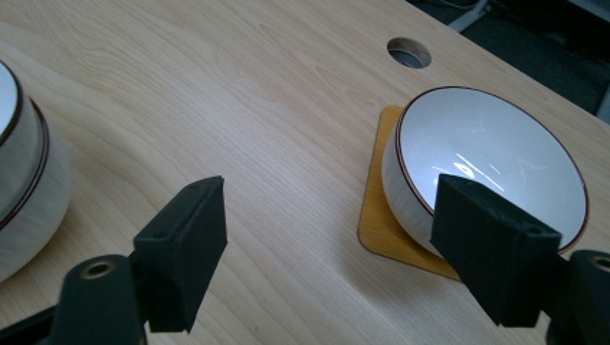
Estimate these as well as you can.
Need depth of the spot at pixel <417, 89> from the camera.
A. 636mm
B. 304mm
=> B
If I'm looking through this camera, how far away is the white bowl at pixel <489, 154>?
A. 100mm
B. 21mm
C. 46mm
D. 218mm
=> D
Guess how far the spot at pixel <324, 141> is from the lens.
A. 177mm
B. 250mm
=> B
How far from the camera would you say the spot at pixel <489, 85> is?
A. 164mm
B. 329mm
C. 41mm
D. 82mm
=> B
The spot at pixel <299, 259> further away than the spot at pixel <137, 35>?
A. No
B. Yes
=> A
